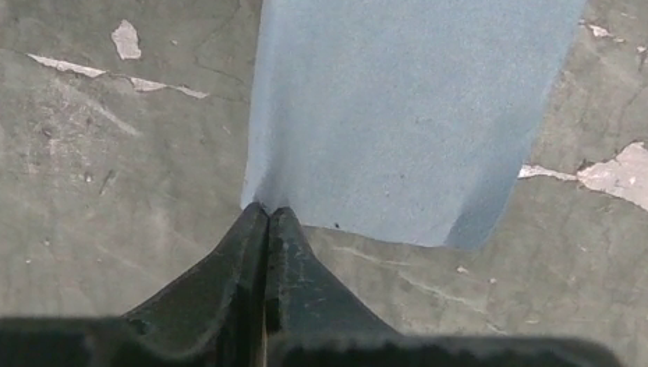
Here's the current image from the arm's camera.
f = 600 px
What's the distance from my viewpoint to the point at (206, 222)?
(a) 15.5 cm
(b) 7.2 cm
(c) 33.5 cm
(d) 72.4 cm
a

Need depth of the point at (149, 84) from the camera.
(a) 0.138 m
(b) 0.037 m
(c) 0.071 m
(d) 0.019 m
a

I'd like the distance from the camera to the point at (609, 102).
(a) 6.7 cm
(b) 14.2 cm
b

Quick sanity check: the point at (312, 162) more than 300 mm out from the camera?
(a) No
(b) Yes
a

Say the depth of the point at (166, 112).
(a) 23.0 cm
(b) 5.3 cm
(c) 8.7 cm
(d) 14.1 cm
d

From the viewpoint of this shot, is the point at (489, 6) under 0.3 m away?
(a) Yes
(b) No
a

